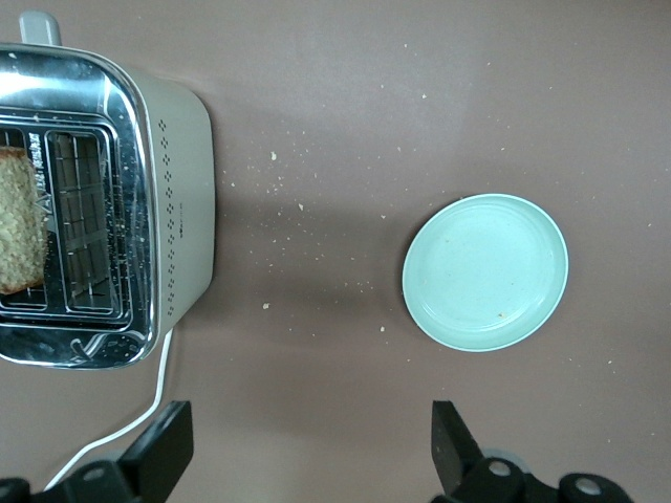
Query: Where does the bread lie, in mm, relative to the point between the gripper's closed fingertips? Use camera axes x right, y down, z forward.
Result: (-229, -92, 141)
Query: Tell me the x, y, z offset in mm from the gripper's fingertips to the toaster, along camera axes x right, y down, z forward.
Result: (-149, -148, 124)
